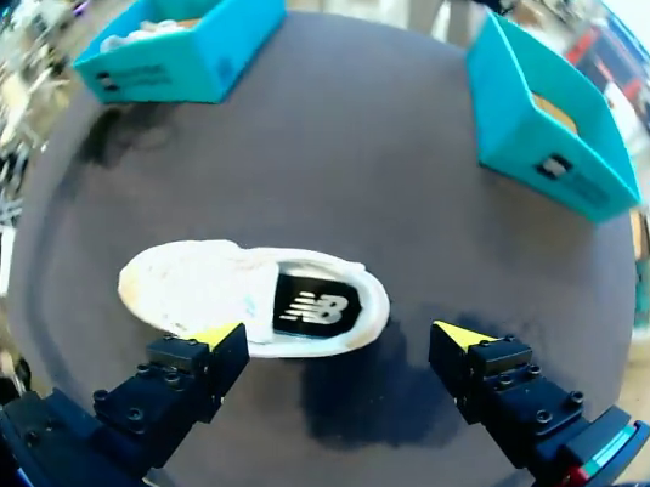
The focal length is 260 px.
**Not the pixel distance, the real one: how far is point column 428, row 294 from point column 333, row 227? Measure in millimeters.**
about 137 millimeters

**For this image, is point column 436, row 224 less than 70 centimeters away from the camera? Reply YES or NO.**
YES

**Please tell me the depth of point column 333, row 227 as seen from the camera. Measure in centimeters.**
about 29.5 centimeters

